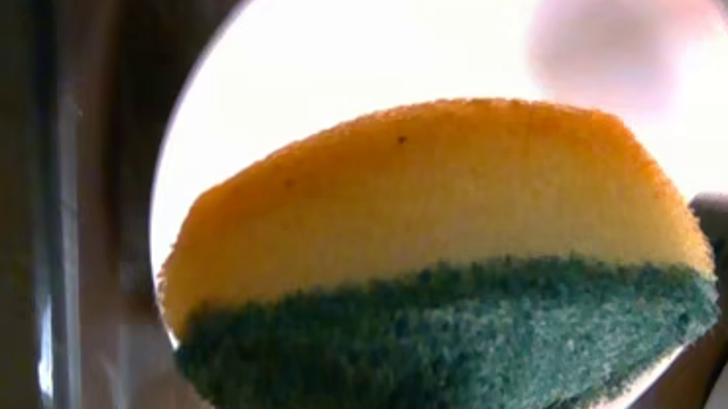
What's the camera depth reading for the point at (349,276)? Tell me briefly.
65 millimeters, roughly.
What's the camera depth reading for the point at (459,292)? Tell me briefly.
62 millimeters, roughly.
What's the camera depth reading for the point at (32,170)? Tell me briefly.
168 millimeters, roughly.
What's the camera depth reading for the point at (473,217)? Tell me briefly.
66 millimeters, roughly.
